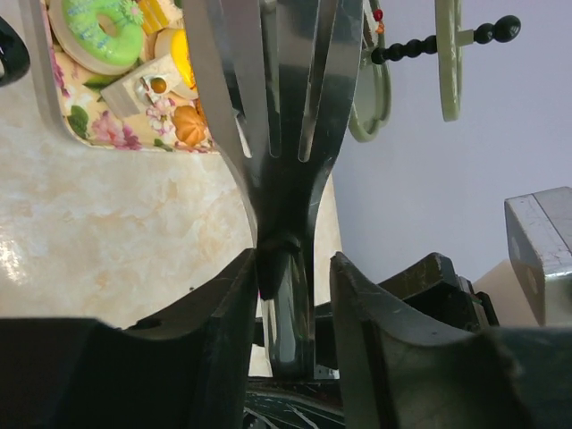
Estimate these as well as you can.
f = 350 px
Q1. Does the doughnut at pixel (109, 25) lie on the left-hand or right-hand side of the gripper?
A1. Hmm, left.

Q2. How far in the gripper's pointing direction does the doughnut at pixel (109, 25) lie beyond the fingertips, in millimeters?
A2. 211 millimeters.

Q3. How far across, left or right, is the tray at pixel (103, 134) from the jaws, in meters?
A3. About 0.162 meters to the left, I think.

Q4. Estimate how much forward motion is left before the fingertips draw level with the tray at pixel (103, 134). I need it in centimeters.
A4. Something like 15.9 centimeters.

